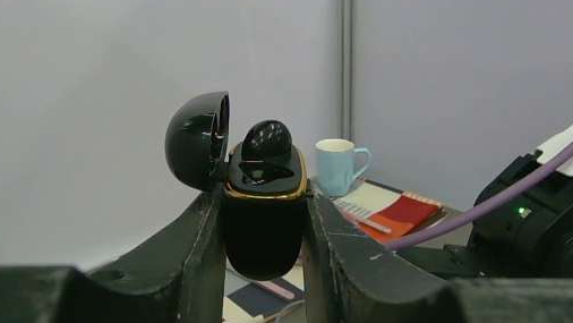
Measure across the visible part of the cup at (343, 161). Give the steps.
Real span ≈ 12.2 cm
Opposite edges: (343, 139), (343, 195)
Span in the image = 195 − 139 = 56 px
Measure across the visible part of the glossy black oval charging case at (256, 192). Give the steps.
Real span ≈ 5.4 cm
Opposite edges: (196, 98), (297, 255)
Span in the image = √((297 − 196)² + (255 − 98)²) = 187 px
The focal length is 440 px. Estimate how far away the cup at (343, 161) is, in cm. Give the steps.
Distance from the camera = focal length × real span ÷ span in the image = 440 × 12.2 ÷ 56 = 95.9 cm
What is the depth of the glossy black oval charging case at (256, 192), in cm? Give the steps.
Distance from the camera = focal length × real span ÷ span in the image = 440 × 5.4 ÷ 187 = 12.7 cm
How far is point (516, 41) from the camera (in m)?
0.79
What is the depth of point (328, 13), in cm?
104.3
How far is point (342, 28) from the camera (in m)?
1.07
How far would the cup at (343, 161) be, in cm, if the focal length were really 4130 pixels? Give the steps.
Distance from the camera = focal length × real span ÷ span in the image = 4130 × 12.2 ÷ 56 = 899.8 cm
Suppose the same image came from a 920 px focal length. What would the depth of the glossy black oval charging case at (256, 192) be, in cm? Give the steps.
Distance from the camera = focal length × real span ÷ span in the image = 920 × 5.4 ÷ 187 = 26.6 cm
